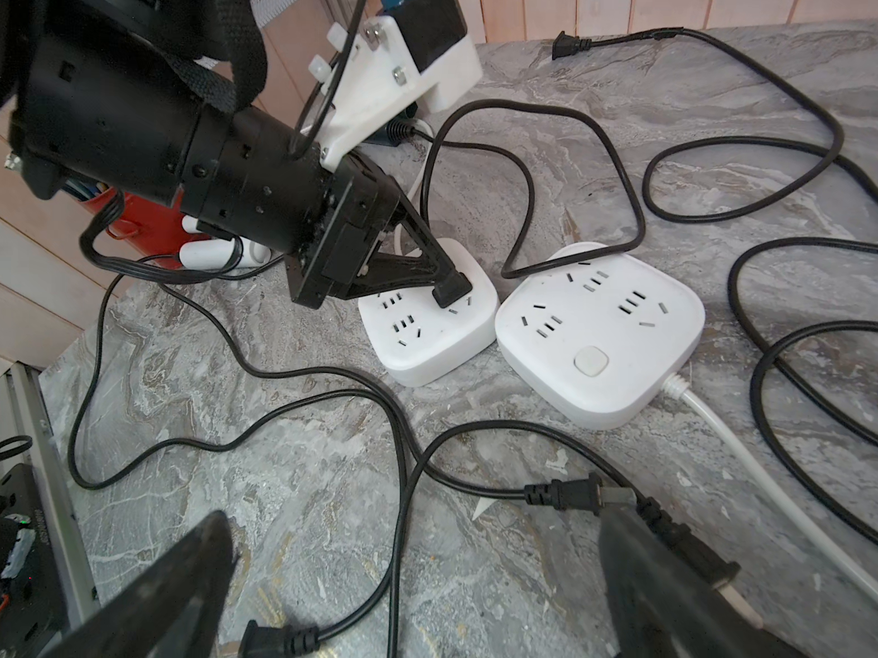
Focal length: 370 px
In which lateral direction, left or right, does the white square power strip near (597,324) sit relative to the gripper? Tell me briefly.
Right, that's it.
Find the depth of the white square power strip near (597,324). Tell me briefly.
22.5 centimetres or so.
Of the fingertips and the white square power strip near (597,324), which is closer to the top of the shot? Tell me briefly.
The white square power strip near (597,324) is closer to the top edge than the fingertips.
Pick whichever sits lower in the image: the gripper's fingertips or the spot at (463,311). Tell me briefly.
The gripper's fingertips are lower in the image.
